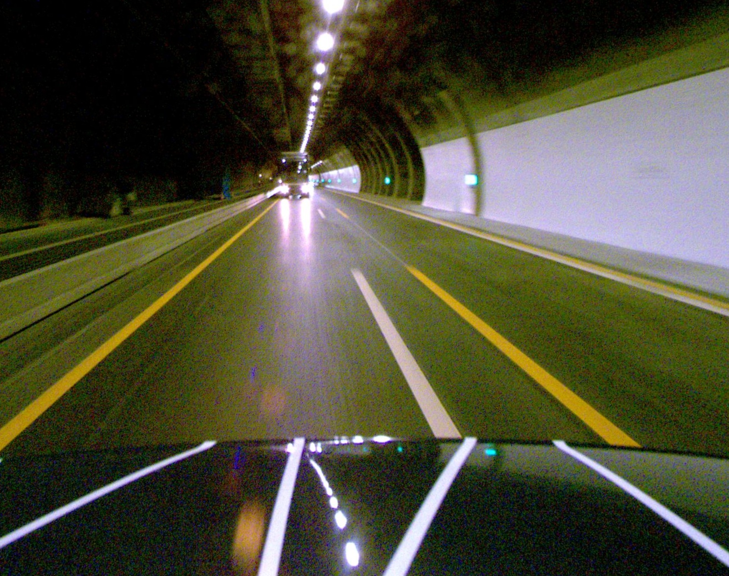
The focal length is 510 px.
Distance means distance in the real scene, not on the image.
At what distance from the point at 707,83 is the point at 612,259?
11.4ft

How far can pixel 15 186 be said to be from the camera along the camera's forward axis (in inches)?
649

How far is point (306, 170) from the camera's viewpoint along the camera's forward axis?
147 ft

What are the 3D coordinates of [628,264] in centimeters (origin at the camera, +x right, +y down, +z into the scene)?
(456, -50, 965)

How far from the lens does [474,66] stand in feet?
46.7

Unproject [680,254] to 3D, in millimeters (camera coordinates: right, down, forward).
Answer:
(5158, -648, 9182)

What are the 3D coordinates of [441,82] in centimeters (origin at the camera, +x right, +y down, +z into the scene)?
(271, -722, 1727)

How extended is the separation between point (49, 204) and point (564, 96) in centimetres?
1883

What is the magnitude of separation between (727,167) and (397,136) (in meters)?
26.3

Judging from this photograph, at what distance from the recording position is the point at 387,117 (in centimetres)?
2865

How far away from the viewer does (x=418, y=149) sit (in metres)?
29.2

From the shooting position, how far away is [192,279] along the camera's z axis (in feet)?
27.8

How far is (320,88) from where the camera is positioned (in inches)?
1193

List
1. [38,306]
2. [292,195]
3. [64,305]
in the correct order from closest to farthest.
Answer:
[38,306]
[64,305]
[292,195]

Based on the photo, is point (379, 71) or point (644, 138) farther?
point (379, 71)

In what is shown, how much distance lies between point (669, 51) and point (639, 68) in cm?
81

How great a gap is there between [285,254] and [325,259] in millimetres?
1132

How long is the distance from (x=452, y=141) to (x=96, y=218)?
15.6 meters

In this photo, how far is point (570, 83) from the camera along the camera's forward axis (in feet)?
36.4

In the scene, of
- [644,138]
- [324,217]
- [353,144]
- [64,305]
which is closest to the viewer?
[64,305]

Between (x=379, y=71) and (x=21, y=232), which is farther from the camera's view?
(x=379, y=71)

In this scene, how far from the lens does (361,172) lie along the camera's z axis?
52.8 metres

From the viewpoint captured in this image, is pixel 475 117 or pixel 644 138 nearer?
pixel 644 138
